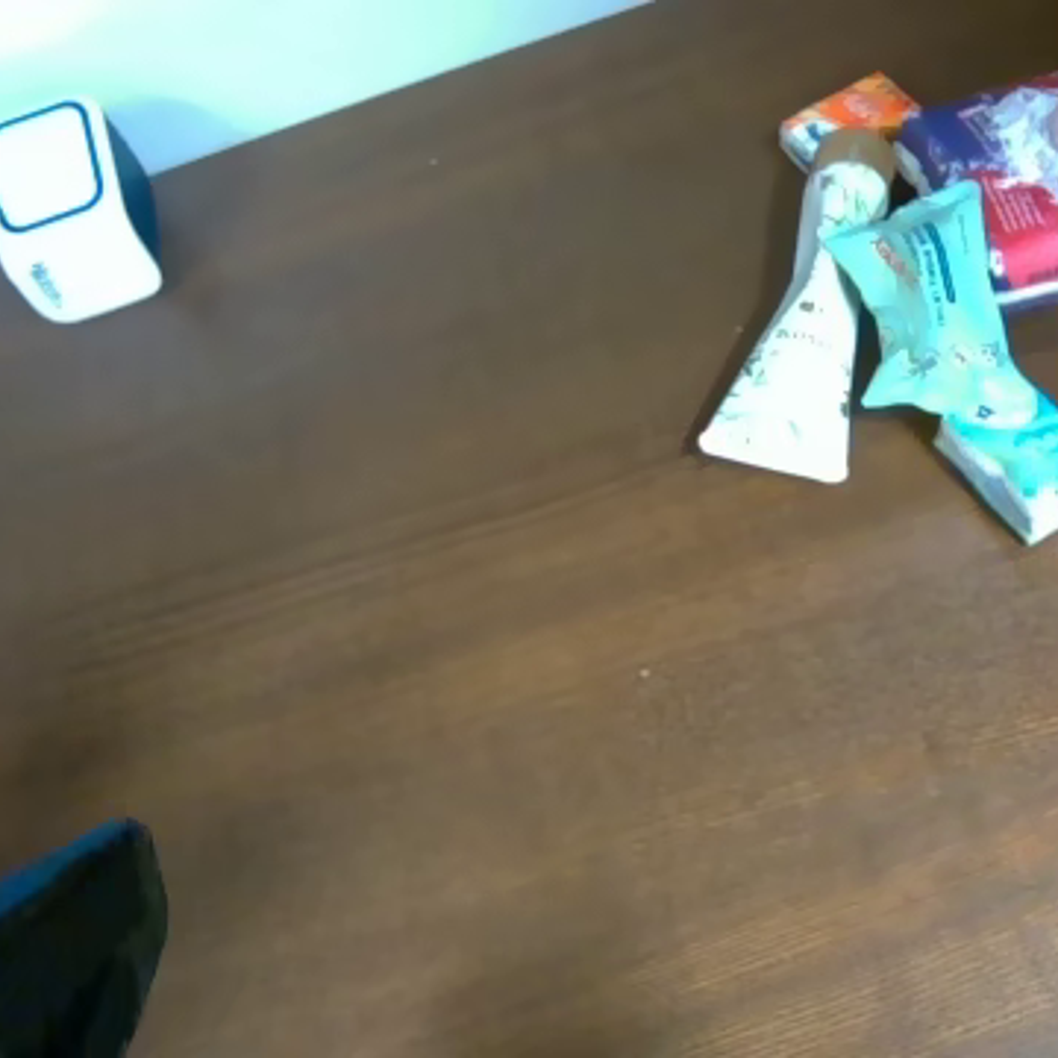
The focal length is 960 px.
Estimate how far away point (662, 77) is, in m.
0.686
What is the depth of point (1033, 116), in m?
0.512
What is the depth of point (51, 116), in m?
0.642
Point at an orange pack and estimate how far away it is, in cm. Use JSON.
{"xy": [871, 104], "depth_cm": 59.6}
